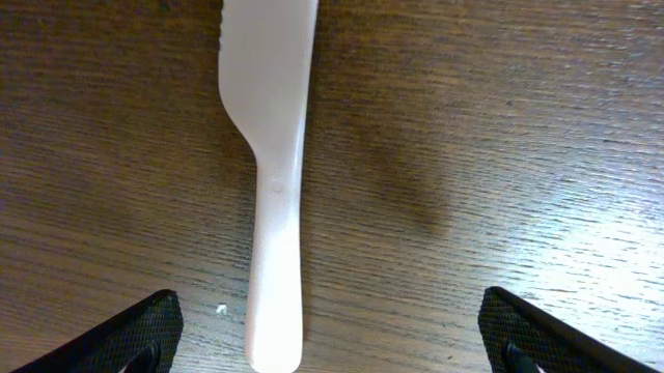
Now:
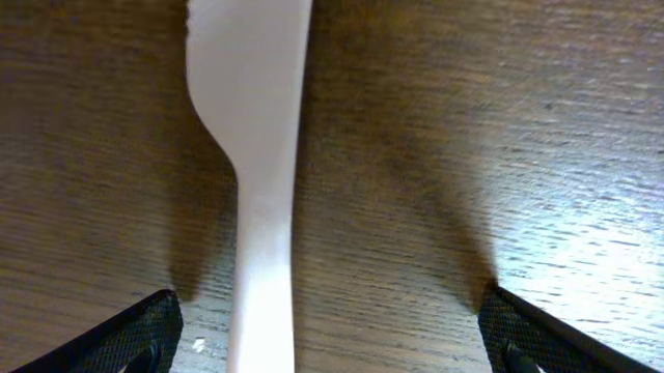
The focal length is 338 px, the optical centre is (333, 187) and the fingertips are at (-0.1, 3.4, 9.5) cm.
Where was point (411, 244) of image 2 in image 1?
[401, 219]
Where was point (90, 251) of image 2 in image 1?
[135, 226]
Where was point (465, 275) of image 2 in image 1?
[449, 247]
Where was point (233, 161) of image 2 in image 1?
[253, 149]
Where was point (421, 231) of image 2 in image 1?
[409, 209]
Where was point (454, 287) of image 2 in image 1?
[440, 259]
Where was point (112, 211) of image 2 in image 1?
[154, 192]
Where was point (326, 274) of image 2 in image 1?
[330, 246]
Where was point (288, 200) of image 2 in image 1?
[298, 182]
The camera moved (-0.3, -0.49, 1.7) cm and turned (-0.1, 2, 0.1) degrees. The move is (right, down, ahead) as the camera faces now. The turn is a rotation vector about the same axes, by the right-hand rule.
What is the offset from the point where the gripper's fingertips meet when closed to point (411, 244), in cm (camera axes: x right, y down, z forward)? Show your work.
Same point in image 1: (401, 219)
Lens distortion: small
With the camera's turn undone = (401, 219) rotated by (0.1, -2, -0.1) degrees = (389, 218)
Disparity in y = 218 - 244 = -26 px
Pixels from centre = 218 - 187 = 31 px
Depth = (focal length * move down - pixels from centre * move ahead) / disparity = (338 * (-0.49) - 31 * 1.7) / (-26) = (-165.62 - 52.7) / (-26) = -218.32 / (-26) = 8.4 cm
Right of the camera = (x - centre x) * depth / focal length = (411 - 333) * 8.4 / 338 = 1.9 cm
Down from the camera = (y - centre y) * depth / focal length = (244 - 187) * 8.4 / 338 = 1.4 cm
From the fingertips = (right, down, depth) - fingertips = (1.9, 1.4, 8.4) - (-0.1, 3.4, 9.5) = (2.0, -2.0, -1.1) cm
Would closing now pinch that exact spot? no
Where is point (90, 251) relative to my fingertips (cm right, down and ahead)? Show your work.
Same point in image 1: (135, 226)
Lens distortion: small
With the camera's turn undone = (135, 226) rotated by (0.1, -2, -0.1) degrees = (119, 227)
Disparity in x = 119 - 90 = 29 px
Pixels from centre = 119 - 333 = -214 px
Depth = (focal length * move right - pixels from centre * move ahead) / disparity = (338 * (-0.3) - (-214) * 1.7) / 29 = (-101.4 - (-363.8)) / 29 = 262.4 / 29 = 9.0 cm
Right of the camera = (x - centre x) * depth / focal length = (90 - 333) * 9.0 / 338 = -6.5 cm
Down from the camera = (y - centre y) * depth / focal length = (251 - 187) * 9.0 / 338 = 1.7 cm
From the fingertips = (right, down, depth) - fingertips = (-6.5, 1.7, 9.0) - (-0.1, 3.4, 9.5) = (-6.4, -1.7, -0.5) cm
Would closing now pinch that exact spot? no
